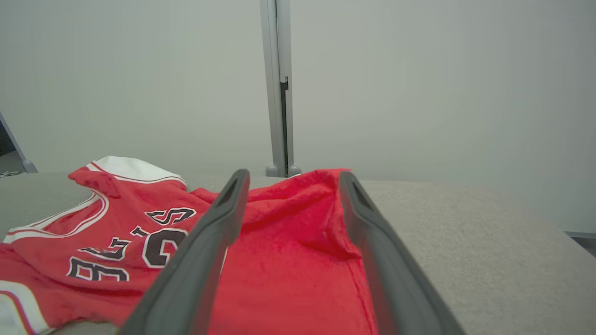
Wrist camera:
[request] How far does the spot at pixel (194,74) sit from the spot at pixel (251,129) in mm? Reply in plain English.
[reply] The estimated distance from the spot at pixel (194,74) to the spot at pixel (251,129) is 205 mm.
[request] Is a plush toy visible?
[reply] no
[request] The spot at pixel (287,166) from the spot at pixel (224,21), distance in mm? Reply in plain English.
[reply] The 3D distance between the spot at pixel (287,166) and the spot at pixel (224,21) comes to 415 mm.
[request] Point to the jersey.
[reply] (289,260)
